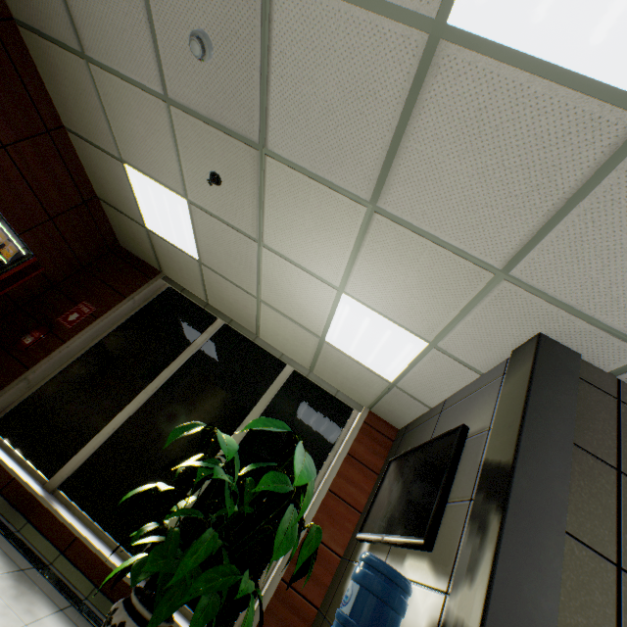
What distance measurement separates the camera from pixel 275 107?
218 centimetres

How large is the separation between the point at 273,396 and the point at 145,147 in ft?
11.3

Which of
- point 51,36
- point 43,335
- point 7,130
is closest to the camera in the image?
point 51,36

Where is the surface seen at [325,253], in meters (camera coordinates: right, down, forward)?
(0.11, -0.55, 2.87)

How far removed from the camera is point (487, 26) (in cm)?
138

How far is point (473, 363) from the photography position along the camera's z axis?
279cm

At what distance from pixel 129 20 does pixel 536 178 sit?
9.92ft

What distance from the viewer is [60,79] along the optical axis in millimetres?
3273

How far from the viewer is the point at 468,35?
56.7 inches

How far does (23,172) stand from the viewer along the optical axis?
12.3 ft

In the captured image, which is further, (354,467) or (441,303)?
(354,467)

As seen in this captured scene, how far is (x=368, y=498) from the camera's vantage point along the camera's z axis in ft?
12.7

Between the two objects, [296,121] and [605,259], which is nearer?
[605,259]

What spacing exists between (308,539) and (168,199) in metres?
3.97

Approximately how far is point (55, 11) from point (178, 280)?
319 centimetres

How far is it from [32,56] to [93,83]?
0.92 m

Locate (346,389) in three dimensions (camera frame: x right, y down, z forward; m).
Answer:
(0.47, 1.09, 4.49)

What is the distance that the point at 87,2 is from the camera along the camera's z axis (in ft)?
8.00

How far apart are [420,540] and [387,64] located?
2730mm

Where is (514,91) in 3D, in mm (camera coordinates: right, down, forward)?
(946, -1042, 1473)

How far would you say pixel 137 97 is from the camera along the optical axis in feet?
9.30

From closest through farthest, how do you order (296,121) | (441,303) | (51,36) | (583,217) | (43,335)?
(583,217), (296,121), (441,303), (51,36), (43,335)

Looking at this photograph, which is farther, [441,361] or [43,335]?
[43,335]
